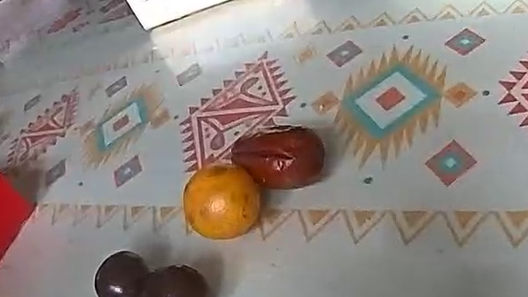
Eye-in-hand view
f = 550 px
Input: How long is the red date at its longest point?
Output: Best guess, 4.3 cm.
